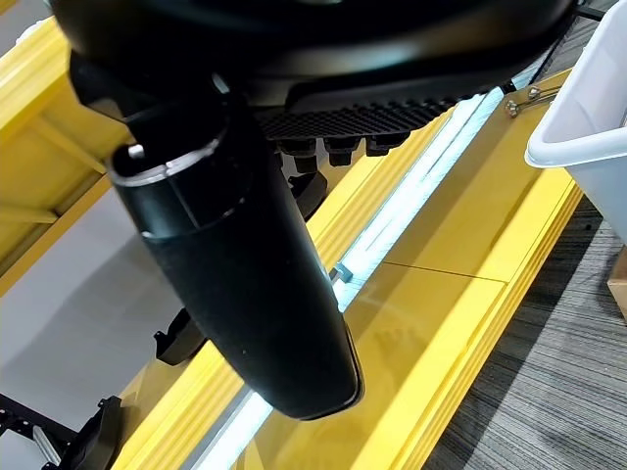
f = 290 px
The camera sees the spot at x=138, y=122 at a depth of 56 millimetres.
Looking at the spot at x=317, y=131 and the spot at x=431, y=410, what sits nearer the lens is the spot at x=317, y=131.
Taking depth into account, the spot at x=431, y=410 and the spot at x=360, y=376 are 471 millimetres apart.
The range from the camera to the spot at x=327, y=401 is 97 millimetres.
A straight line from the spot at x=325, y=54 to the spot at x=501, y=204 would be 798 millimetres long.
